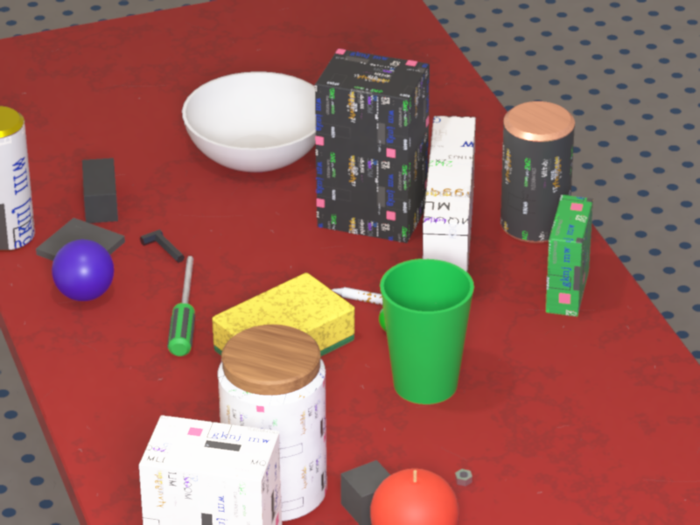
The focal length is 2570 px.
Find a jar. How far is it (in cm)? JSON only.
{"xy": [283, 402], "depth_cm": 204.0}
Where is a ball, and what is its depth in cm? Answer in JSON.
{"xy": [82, 270], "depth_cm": 233.2}
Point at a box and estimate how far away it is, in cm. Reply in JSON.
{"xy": [569, 255], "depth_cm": 230.8}
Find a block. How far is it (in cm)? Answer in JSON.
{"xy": [361, 489], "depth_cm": 209.8}
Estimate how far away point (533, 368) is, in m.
2.283
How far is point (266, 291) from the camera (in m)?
2.316
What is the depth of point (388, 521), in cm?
204.9
